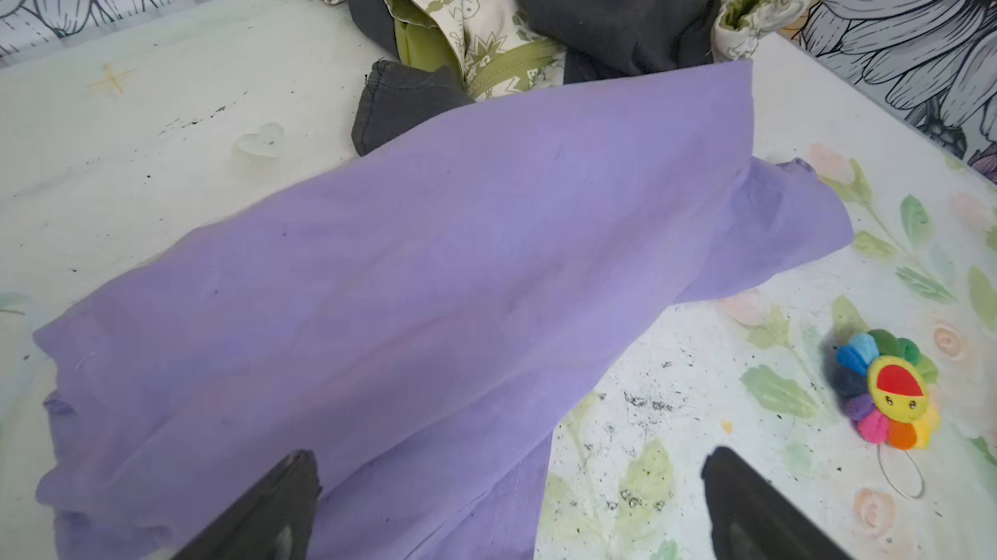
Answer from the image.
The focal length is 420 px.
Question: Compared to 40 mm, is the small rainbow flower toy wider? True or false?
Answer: true

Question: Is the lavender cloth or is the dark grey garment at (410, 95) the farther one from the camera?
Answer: The dark grey garment is deeper.

